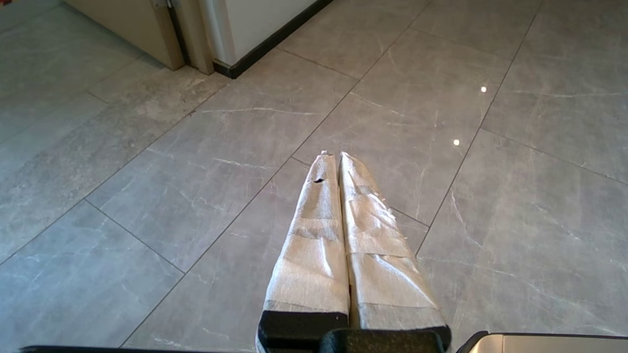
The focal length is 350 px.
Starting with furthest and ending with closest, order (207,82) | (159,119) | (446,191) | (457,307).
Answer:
1. (207,82)
2. (159,119)
3. (446,191)
4. (457,307)

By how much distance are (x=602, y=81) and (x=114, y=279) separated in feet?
5.329

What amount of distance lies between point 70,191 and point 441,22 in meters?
1.481

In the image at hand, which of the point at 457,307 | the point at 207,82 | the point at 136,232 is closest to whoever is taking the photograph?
the point at 457,307

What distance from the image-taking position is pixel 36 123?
1.061 m

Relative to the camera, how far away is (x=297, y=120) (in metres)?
1.088

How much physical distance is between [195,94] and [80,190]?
46.6 centimetres

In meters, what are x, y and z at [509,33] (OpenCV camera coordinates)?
(0.784, -0.576, 1.421)

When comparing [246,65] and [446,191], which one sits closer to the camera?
[446,191]

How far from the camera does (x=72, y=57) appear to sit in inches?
50.70

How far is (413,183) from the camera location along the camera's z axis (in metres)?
0.943

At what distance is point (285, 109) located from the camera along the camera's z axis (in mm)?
1119

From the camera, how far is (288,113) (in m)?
1.105

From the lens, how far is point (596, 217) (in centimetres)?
88.6

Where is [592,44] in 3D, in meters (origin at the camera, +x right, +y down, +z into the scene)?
(1.075, -0.511, 1.378)

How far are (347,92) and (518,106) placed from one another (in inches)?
21.77

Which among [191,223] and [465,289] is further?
[191,223]

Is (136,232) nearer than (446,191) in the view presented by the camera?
Yes

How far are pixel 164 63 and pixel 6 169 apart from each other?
58.7cm

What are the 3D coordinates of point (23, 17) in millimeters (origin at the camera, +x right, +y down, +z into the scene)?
(-1269, -695, 1474)

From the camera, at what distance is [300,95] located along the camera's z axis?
1.161 meters

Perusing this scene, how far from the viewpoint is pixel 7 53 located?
130.1 cm

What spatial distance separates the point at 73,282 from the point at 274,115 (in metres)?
0.692
